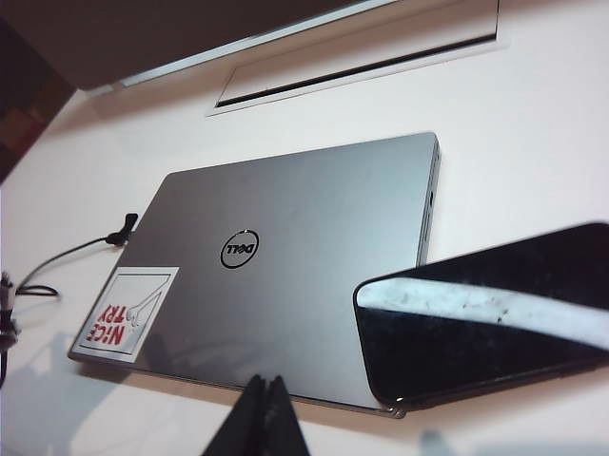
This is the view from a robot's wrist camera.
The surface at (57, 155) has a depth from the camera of 79.2 centimetres.
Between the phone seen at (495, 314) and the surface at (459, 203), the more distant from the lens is the surface at (459, 203).
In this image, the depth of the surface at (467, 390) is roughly 23.1 centimetres.
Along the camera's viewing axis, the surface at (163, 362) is 34.5 centimetres out.
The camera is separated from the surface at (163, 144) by 62.5 centimetres.
